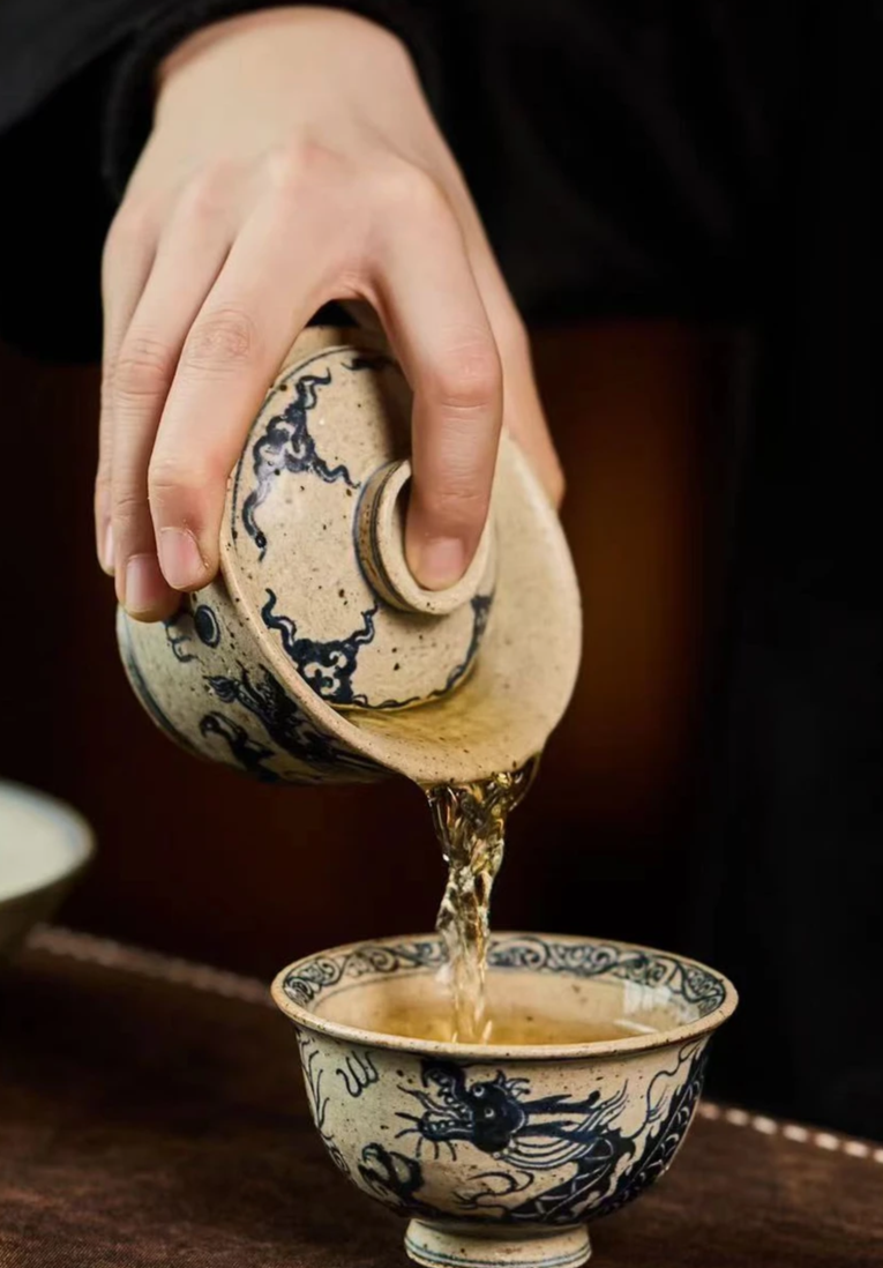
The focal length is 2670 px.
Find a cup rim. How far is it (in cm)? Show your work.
Location: (506, 1051)
Edge pixels: (274, 1001), (730, 1013)
Span in the image = √((730 − 274)² + (1013 − 1001)²) = 456 px
Physical span ≈ 7.9 cm
Distance = focal length × physical span ÷ span in the image = 2670 × 7.9 ÷ 456 = 46.3 cm
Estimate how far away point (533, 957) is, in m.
0.53
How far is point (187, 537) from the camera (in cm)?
46.9
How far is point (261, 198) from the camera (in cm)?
50.5
